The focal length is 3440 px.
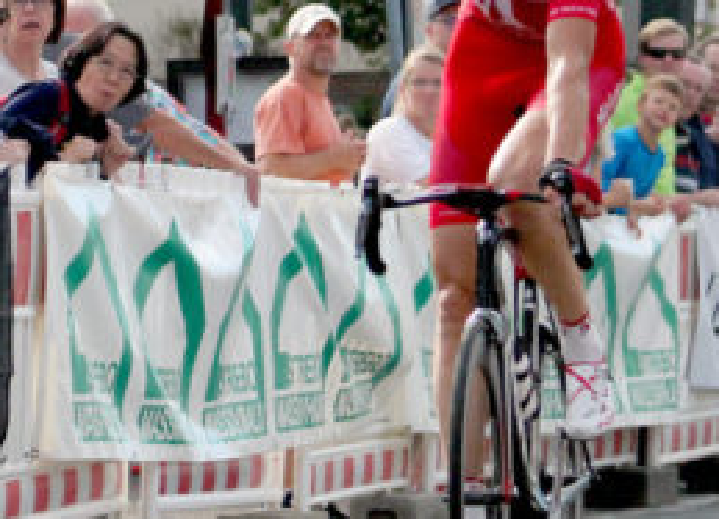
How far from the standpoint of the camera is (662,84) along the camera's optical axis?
50.8 feet

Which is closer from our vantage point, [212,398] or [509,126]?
[509,126]

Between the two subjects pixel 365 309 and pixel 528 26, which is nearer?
pixel 528 26

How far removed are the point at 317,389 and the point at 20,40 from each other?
2.05 meters

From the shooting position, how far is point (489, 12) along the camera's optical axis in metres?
8.97

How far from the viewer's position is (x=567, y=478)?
9.31 meters

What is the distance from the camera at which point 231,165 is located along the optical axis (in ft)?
42.4

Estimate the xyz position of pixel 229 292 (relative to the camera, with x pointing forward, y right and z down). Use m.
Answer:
(12.74, -0.48, 0.12)

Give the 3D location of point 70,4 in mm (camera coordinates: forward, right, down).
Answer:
(14327, -1204, -1065)

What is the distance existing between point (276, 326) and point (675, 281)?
3877 mm

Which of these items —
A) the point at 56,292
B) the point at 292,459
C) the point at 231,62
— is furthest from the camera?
the point at 231,62

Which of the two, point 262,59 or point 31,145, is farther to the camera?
point 262,59

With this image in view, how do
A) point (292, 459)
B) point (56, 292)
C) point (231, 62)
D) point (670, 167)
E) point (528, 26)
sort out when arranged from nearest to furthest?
1. point (528, 26)
2. point (56, 292)
3. point (292, 459)
4. point (670, 167)
5. point (231, 62)

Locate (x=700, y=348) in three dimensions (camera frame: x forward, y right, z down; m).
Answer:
(17.00, 1.68, 0.44)

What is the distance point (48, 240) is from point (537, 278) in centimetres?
279

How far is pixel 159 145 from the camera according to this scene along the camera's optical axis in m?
13.0

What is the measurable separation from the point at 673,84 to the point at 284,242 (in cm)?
286

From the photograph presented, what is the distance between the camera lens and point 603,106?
29.7 feet

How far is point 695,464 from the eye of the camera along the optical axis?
1757 cm

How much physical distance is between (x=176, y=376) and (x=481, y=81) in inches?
140

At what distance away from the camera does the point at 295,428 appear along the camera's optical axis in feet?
43.8

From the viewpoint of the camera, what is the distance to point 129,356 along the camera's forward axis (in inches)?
470

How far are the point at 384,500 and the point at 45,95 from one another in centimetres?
286
